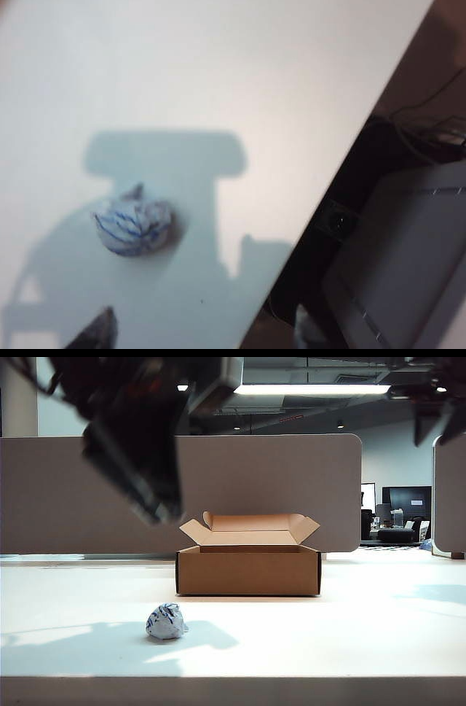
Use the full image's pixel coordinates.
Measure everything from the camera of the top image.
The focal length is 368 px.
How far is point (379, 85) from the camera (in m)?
0.216
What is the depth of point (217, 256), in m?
0.214
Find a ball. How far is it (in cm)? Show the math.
Location: (134, 219)
Opposite edges: (103, 244), (169, 203)
Apparent span = √((169 - 103)² + (244 - 203)²) = 78 px
True span ≈ 3.9 cm
Depth = focal length × true span / apparent span = 368 × 3.9 / 78 = 18.4 cm
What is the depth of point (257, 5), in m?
0.217
